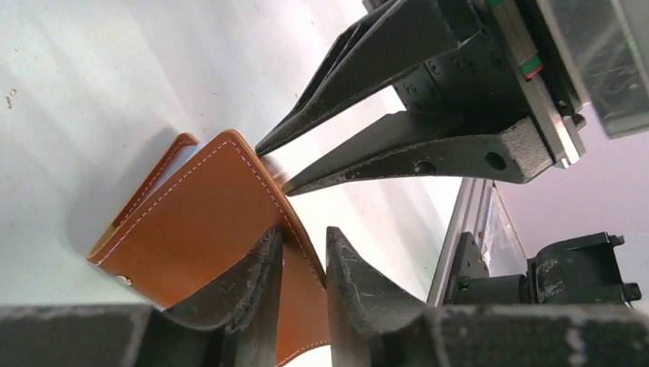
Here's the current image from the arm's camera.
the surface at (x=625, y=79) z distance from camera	0.07 m.
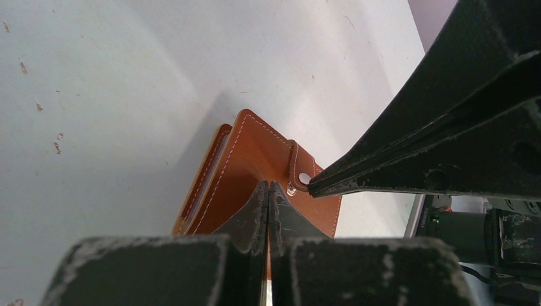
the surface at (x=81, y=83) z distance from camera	0.11 m.
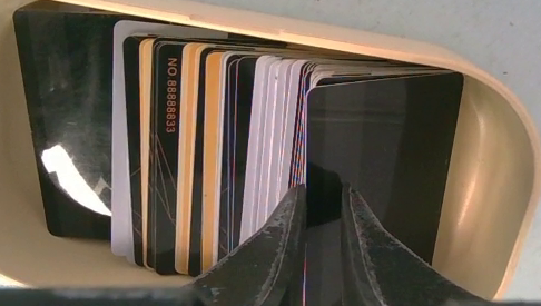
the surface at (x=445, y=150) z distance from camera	0.15 m.
